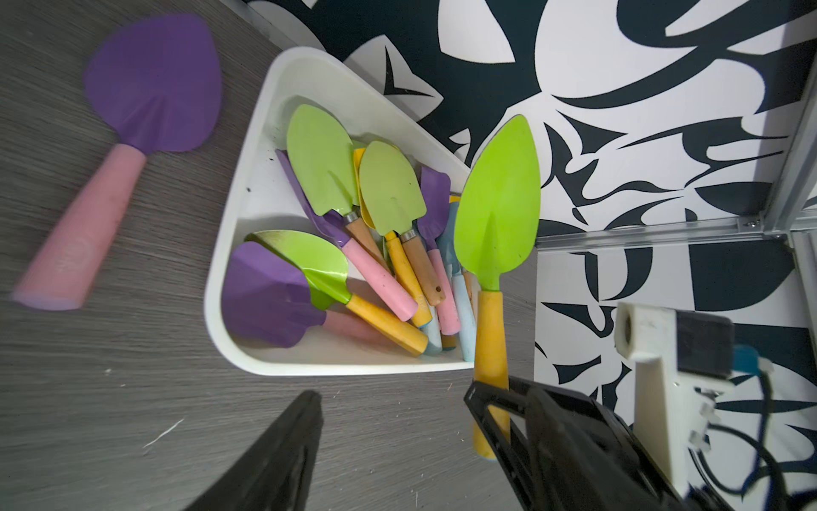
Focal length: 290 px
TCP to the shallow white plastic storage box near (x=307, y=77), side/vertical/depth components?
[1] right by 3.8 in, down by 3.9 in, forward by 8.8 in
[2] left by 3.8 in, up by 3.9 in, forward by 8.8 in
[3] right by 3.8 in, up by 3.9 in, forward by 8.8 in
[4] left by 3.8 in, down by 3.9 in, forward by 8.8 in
2
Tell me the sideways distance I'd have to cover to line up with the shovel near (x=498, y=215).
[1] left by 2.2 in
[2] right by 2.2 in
2
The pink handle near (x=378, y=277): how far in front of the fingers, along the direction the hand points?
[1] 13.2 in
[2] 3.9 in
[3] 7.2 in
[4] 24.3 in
3
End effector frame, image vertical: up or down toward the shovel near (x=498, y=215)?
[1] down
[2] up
2
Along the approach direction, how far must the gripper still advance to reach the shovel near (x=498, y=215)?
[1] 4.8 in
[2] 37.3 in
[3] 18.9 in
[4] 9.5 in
1
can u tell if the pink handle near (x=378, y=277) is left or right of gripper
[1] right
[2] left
2
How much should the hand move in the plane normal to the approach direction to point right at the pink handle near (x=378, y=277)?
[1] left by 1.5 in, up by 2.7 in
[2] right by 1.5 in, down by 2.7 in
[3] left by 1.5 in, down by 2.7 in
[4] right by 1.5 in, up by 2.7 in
3
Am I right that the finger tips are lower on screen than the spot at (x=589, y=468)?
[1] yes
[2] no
2
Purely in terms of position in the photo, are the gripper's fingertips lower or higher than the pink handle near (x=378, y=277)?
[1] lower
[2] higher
1
